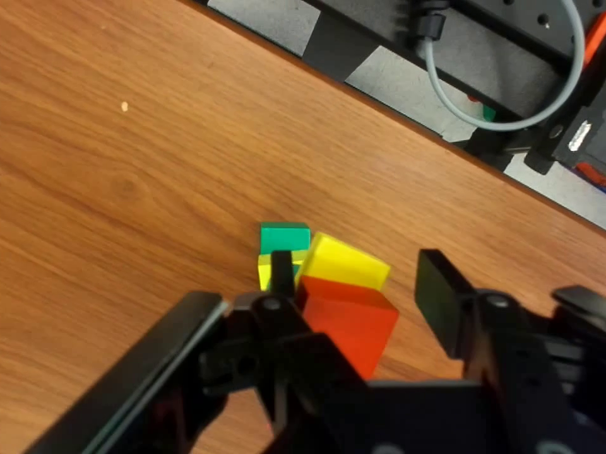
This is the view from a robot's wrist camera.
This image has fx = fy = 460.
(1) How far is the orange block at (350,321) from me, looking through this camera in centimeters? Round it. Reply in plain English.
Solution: Around 15 centimetres.
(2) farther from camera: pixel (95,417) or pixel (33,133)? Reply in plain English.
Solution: Pixel (33,133).
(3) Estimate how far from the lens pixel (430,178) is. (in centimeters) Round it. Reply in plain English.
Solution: About 30 centimetres from the camera.
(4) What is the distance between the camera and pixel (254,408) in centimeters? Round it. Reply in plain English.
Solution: I'd estimate 32 centimetres.
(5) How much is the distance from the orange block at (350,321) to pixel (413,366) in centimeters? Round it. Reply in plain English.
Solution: It comes to 19 centimetres.
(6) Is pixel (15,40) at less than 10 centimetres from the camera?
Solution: No.
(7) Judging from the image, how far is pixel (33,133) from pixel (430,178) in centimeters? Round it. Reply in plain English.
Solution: That's roughly 26 centimetres.
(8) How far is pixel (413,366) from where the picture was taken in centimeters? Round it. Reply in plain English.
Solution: I'd say 32 centimetres.
